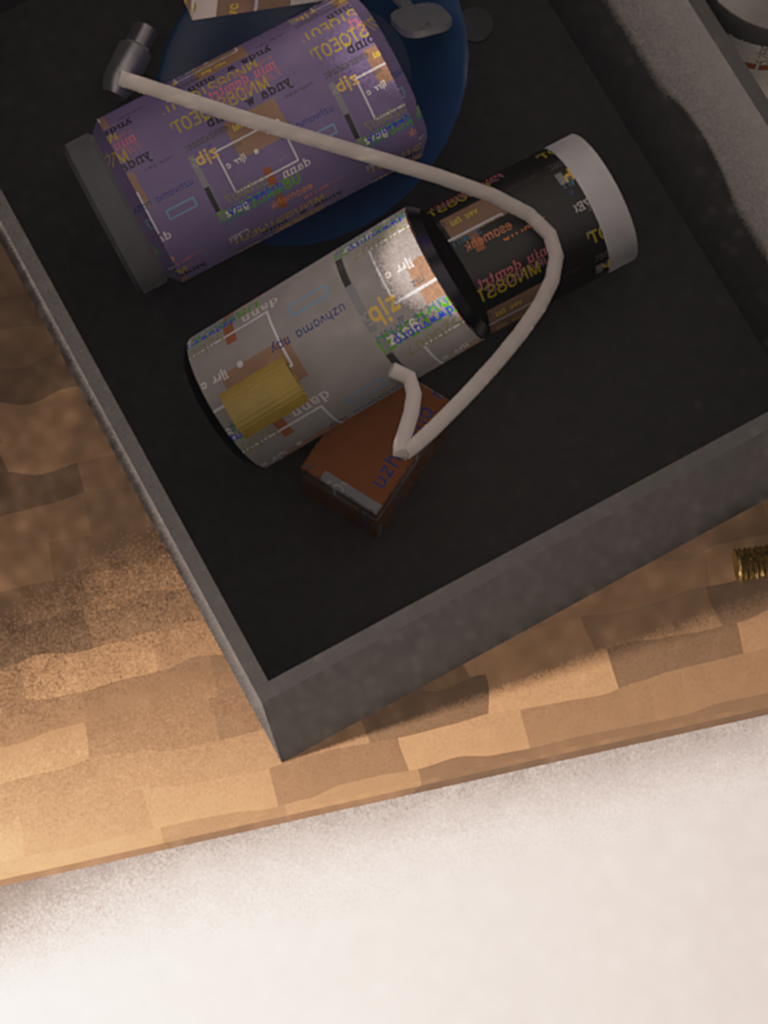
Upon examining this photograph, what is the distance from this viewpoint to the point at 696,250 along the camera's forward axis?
3.635 ft

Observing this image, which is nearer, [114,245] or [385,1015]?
[114,245]

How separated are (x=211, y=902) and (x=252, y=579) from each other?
709 millimetres

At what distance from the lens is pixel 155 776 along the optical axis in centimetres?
105.0

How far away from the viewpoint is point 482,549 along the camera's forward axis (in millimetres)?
1073

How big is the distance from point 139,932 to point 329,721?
0.758 metres

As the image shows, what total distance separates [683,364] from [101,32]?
12.98 inches

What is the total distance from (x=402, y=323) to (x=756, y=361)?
0.209 metres

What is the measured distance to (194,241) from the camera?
1.016m

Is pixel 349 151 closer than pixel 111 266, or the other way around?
pixel 349 151

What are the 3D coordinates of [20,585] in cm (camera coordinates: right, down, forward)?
(-16.9, 3.4, 107.2)

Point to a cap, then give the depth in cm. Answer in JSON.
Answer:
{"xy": [264, 397], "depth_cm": 96.0}

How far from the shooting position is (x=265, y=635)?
1.063 meters

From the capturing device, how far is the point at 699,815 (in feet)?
5.709

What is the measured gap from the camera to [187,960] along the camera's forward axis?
1.715 m

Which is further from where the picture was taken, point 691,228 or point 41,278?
point 691,228

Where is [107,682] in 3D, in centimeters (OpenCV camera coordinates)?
(-12.7, 7.8, 106.1)

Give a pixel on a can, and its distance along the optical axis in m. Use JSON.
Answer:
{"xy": [342, 332], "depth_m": 0.975}

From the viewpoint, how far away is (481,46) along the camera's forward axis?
3.720 feet
